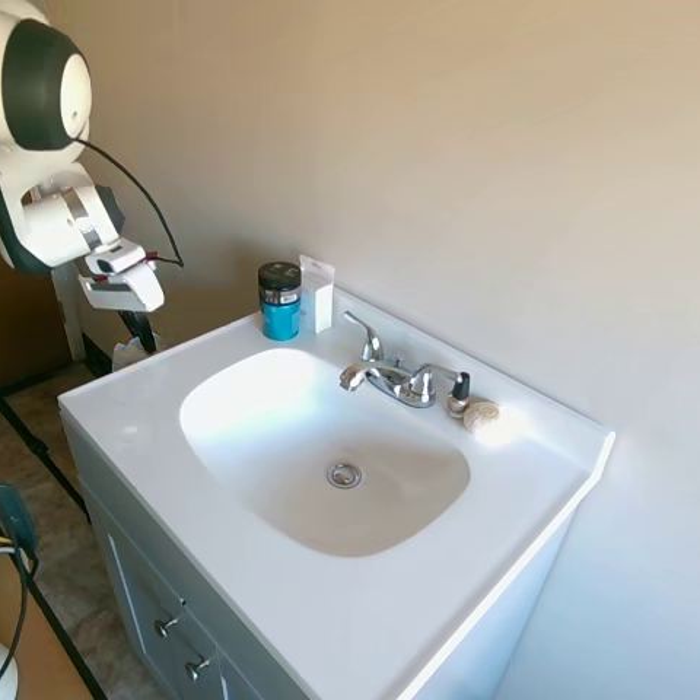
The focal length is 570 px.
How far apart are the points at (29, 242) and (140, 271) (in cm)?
17.7
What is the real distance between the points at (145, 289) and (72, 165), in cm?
21.7
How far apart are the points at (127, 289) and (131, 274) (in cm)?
4.2
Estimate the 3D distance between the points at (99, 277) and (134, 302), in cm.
7.5
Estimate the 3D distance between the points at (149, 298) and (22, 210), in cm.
22.3
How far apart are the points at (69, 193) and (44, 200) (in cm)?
3.6
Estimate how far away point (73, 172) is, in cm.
87.1
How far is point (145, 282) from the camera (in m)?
0.932
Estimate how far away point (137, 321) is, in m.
1.014
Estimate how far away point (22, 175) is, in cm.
67.0
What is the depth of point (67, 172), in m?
0.867
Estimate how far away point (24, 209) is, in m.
0.809
